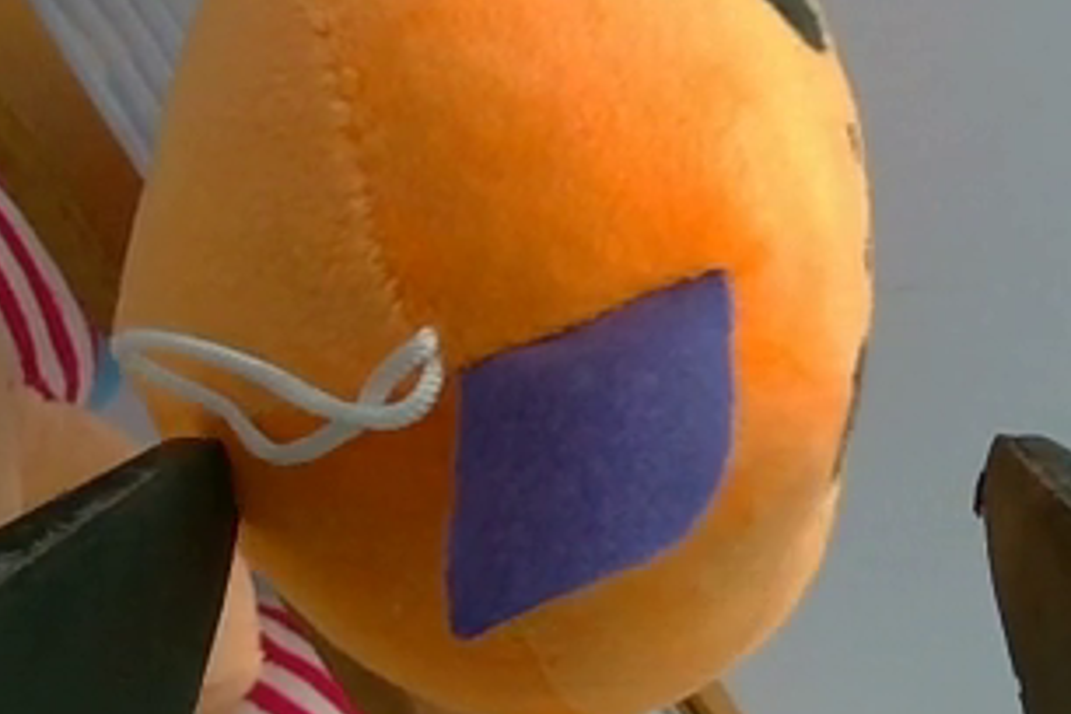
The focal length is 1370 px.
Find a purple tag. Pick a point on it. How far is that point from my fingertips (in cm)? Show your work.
Where the fingertips would meet: at (607, 459), depth ≈ 14.9 cm
Purple tag: at (593, 432), depth ≈ 13.2 cm
Forward = object depth - fingertip depth = 13.2 - 14.9 = -1.7 cm
Right of the fingertips ≈ -0.1 cm
Down from the fingertips ≈ -0.4 cm
Total distance = √(forward² + right² + down²) = √((-1.7)² + (-0.1)² + (-0.4)²) = 1.7 cm
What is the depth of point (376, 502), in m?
0.137
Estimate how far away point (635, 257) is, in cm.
13.1
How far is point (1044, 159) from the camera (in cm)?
38.7
